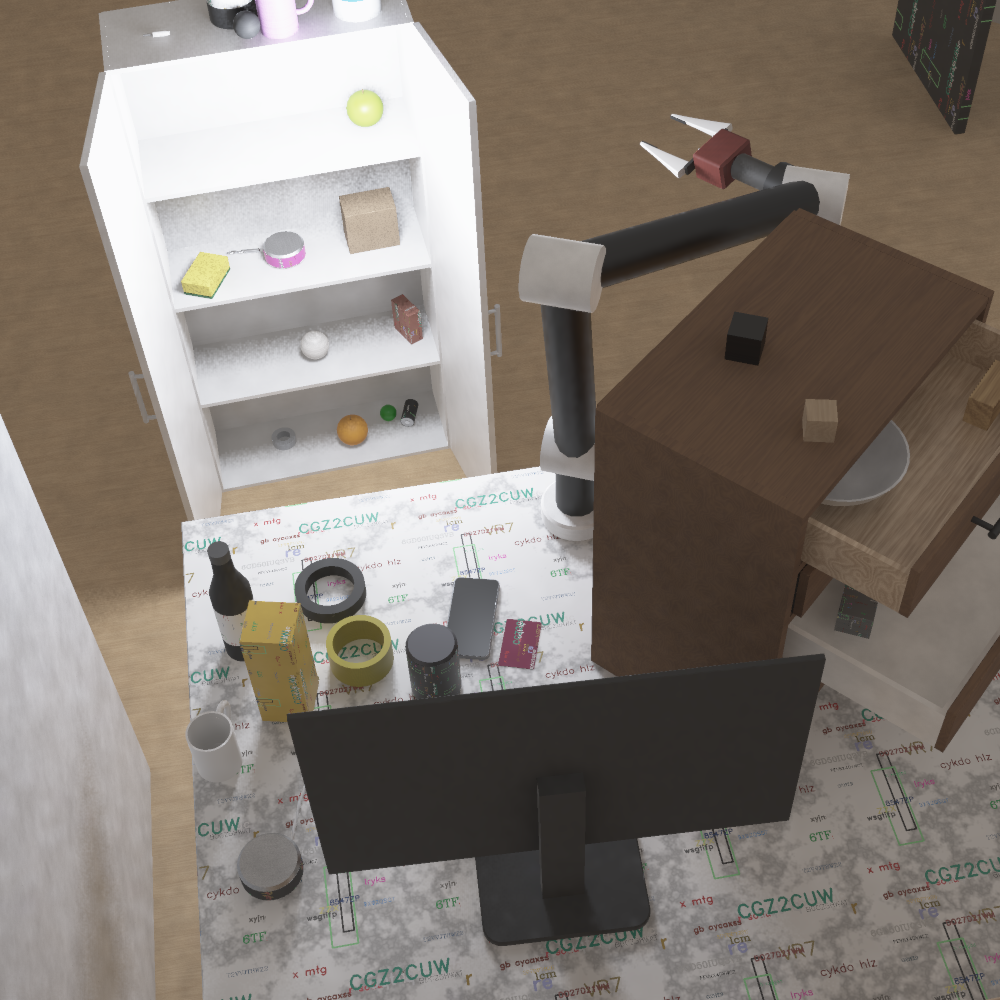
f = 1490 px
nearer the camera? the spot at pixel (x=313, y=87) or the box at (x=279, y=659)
Comparing how far the spot at pixel (x=313, y=87) and the box at (x=279, y=659) are from the camera, the nearer is the box at (x=279, y=659).

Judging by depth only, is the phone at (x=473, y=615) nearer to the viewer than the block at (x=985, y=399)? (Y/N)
N

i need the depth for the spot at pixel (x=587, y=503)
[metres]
The camera's distance to the spot at pixel (x=587, y=503) comes out to 2.32 m.

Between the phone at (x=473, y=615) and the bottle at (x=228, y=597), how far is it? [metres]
distance from the bottle at (x=228, y=597) to the phone at (x=473, y=615) is roughly 0.38 m

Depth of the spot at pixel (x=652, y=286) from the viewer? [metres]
From the viewpoint of this photo, the spot at pixel (x=652, y=286) is 3.82 m away.

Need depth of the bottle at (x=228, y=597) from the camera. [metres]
The range from the camera to the bottle at (x=228, y=597) is 2.11 m.

